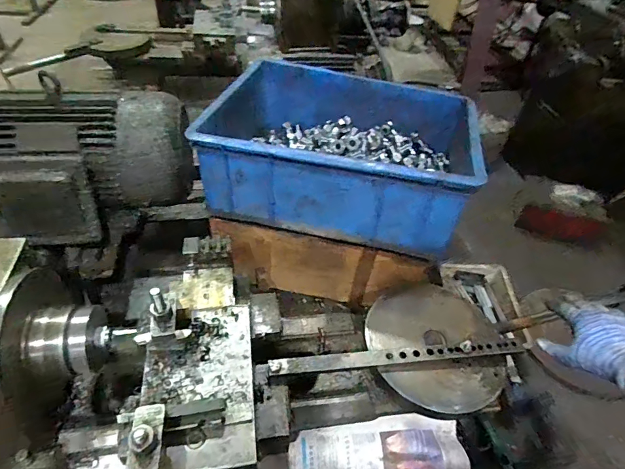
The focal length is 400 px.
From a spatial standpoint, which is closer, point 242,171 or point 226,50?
point 242,171

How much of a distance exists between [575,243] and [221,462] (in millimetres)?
2280

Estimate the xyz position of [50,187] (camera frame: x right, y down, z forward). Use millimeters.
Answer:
(-371, -67, 575)

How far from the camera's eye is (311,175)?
55.1 centimetres

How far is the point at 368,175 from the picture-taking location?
1.749 ft

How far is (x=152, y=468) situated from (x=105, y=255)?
17.23 inches

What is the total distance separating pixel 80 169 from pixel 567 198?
2.15 meters

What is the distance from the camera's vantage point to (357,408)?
1.625ft

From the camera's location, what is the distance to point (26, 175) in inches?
21.98

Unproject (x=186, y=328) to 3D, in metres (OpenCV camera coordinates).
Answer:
(-0.143, 0.107, 0.459)

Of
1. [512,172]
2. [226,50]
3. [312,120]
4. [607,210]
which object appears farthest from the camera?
[512,172]

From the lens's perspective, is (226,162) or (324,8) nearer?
(226,162)

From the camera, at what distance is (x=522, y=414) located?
633mm

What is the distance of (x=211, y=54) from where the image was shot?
3.643 ft

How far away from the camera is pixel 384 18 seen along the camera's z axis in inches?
47.95

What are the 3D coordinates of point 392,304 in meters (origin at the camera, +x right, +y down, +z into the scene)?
(0.117, 0.101, 0.580)

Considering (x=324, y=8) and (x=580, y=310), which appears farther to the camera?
(x=324, y=8)

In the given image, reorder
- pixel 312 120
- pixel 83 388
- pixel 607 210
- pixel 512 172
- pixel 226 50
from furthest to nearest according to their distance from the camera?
1. pixel 512 172
2. pixel 607 210
3. pixel 226 50
4. pixel 312 120
5. pixel 83 388

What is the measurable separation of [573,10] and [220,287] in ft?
7.65

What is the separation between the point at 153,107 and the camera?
637mm

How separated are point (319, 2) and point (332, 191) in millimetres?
776

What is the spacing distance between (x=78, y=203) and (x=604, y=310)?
735mm

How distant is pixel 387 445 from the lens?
1.796 ft
